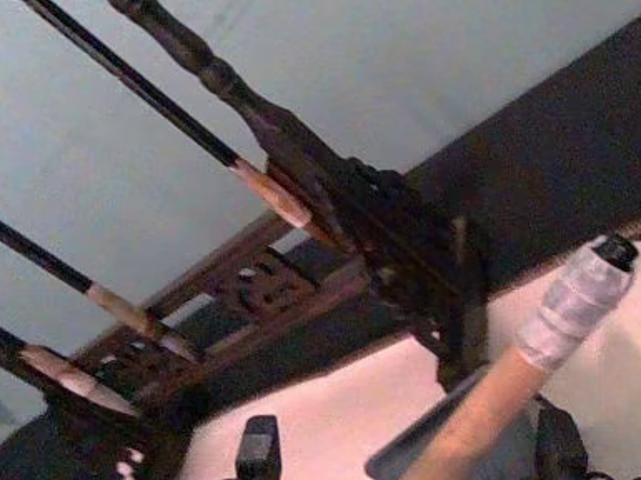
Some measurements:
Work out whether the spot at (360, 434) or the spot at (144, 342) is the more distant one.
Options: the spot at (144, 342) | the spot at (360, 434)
the spot at (144, 342)
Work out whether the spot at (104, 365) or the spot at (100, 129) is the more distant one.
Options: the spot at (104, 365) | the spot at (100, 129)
the spot at (100, 129)
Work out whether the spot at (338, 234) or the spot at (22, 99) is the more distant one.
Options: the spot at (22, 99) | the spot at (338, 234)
the spot at (22, 99)
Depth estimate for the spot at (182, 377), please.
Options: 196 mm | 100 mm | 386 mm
386 mm
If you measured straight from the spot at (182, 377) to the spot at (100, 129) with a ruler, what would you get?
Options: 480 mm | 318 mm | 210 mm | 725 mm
210 mm
